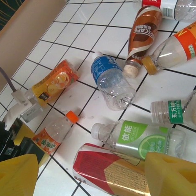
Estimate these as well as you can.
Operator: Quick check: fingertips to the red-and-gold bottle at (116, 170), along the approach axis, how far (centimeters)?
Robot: 10.5 cm
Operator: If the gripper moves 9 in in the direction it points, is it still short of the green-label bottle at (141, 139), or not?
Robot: no
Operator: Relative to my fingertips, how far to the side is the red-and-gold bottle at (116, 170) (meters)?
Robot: right: 0.042 m
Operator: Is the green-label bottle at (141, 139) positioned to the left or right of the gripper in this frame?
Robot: right
